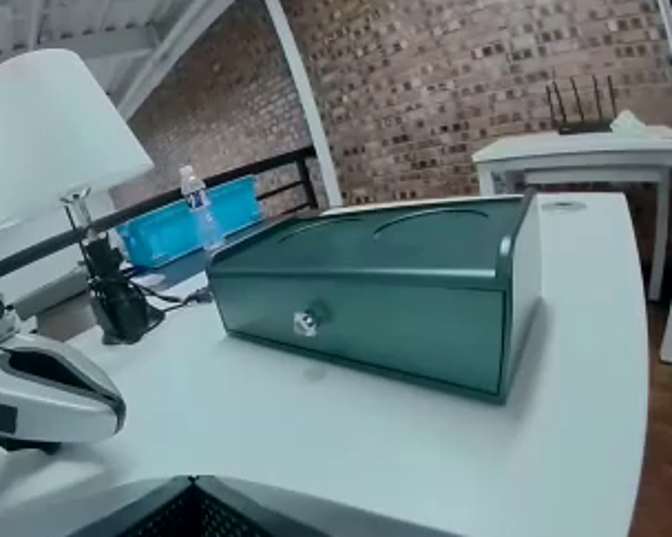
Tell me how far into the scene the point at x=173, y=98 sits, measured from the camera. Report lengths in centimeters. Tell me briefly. The point at x=173, y=98 lies at roughly 369.4 cm from the camera.
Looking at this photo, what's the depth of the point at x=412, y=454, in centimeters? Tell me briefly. Measured from the camera, the point at x=412, y=454 is 16.2 cm away.
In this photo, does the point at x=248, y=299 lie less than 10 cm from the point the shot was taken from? Nope
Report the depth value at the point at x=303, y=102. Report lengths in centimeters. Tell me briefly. The range from the camera to the point at x=303, y=102 is 264.9 cm.
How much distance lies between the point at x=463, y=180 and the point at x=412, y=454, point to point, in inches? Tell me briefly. A string stretched from the point at x=463, y=180 to the point at x=412, y=454 would measure 92.5 in.
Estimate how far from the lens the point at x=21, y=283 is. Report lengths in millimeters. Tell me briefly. Along the camera's viewing axis, the point at x=21, y=283 is 2656 mm out.
